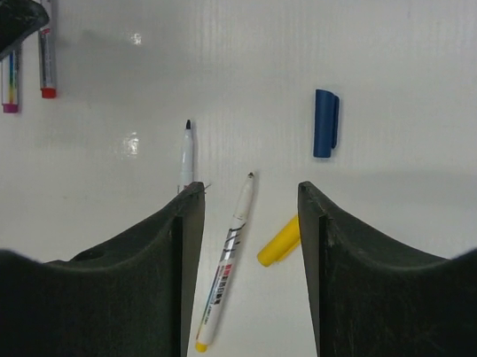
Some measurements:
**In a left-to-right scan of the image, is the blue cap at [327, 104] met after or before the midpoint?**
After.

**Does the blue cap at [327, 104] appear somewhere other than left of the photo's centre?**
Yes.

